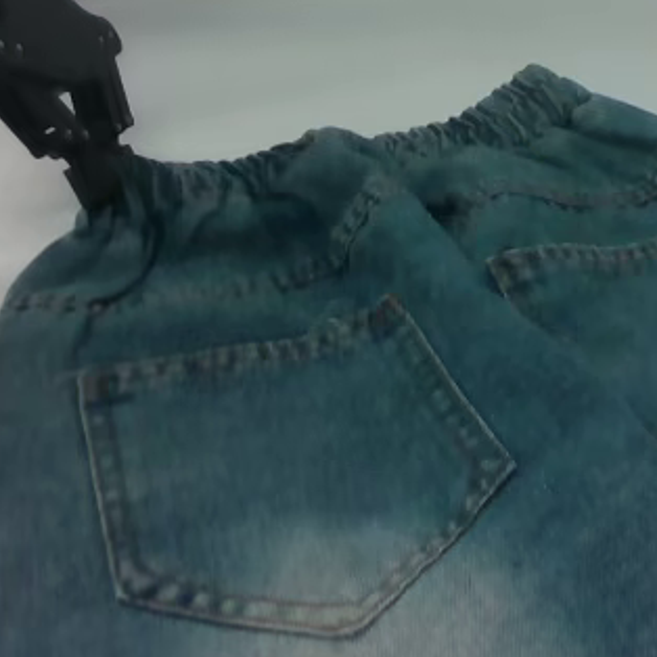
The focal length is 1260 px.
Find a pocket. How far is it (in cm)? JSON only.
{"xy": [283, 482], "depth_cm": 38.0}
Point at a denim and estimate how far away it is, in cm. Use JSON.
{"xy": [530, 377], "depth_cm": 40.3}
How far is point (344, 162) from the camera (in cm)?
52.6
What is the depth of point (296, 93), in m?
0.659
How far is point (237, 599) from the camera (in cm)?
34.1
